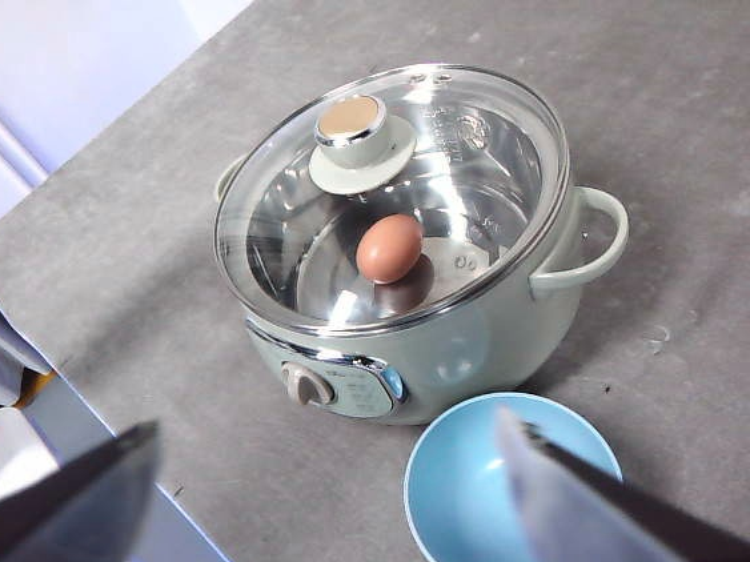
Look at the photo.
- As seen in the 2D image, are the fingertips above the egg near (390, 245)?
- No.
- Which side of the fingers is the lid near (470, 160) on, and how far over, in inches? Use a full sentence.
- Measured sideways from the fingers, the position of the lid near (470, 160) is 4.0 in right.
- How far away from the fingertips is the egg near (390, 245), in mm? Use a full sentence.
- Right now, the egg near (390, 245) is 313 mm from the gripper tips.
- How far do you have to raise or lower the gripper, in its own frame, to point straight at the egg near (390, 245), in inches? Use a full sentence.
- The up/down offset of the egg near (390, 245) from the tool axis, in the gripper's frame, is 1.4 in down.
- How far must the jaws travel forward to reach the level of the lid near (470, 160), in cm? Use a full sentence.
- The axial distance from the jaws to the lid near (470, 160) is 34.6 cm.
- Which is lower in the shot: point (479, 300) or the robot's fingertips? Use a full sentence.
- The robot's fingertips are lower in the shot.
